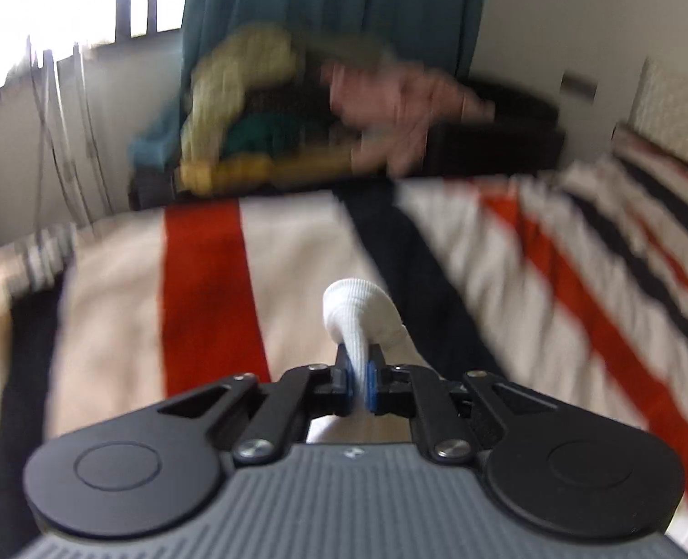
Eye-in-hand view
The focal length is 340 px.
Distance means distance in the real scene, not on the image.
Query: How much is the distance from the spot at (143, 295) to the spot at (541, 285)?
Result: Roughly 45.3 cm in a straight line.
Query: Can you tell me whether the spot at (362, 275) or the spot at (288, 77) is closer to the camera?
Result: The spot at (362, 275) is closest.
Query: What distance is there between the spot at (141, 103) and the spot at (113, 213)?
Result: approx 50.6 cm
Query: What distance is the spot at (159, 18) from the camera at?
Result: Approximately 98.7 cm.
